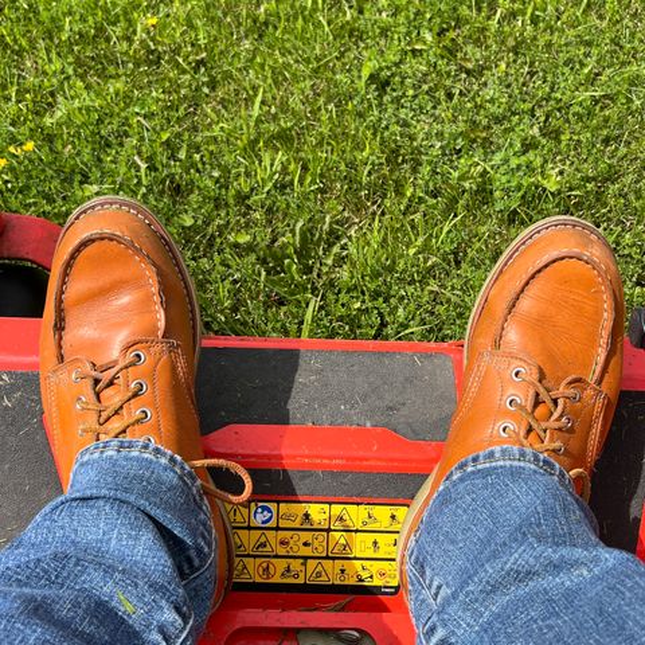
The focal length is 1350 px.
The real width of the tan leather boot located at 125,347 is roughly 0.117m.
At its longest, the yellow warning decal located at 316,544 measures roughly 0.115m.
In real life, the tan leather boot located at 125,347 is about 0.302m long.
